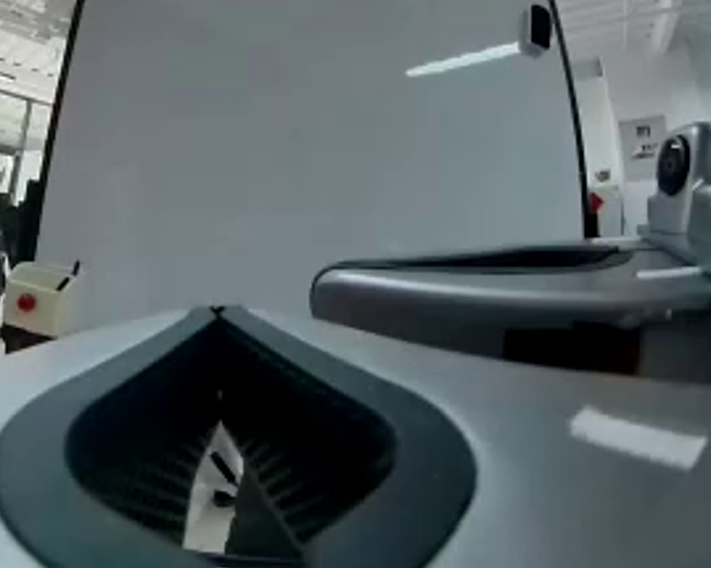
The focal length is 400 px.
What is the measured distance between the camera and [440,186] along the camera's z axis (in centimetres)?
85.5

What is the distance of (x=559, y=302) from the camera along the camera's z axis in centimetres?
9.0

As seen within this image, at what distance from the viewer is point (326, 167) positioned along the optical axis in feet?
2.57

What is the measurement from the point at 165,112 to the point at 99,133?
0.486 ft

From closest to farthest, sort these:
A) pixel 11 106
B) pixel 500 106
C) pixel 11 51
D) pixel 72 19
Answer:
1. pixel 72 19
2. pixel 500 106
3. pixel 11 51
4. pixel 11 106

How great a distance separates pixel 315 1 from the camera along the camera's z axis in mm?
733

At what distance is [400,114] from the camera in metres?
0.81

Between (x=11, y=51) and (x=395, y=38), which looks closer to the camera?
(x=395, y=38)

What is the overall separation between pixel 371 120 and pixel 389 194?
157 millimetres

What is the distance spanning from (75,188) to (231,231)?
332 millimetres

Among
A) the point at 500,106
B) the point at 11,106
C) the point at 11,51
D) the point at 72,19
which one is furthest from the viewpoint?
the point at 11,106

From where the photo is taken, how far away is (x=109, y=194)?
669 mm

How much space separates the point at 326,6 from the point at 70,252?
77.2 cm

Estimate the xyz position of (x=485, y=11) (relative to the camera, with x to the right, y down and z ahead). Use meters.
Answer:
(0.363, -0.614, 0.853)

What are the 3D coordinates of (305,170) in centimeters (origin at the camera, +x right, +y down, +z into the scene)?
(-9.2, -21.8, 77.2)

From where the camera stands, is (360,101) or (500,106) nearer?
(360,101)

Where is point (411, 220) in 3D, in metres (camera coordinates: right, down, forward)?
(0.114, -0.124, 0.845)

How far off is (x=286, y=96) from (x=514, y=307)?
766 millimetres

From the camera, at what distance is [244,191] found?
2.444 ft

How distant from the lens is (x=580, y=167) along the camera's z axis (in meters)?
0.95

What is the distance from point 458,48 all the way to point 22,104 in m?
4.35

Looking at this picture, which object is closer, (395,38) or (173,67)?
(173,67)

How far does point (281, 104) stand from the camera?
0.74 metres
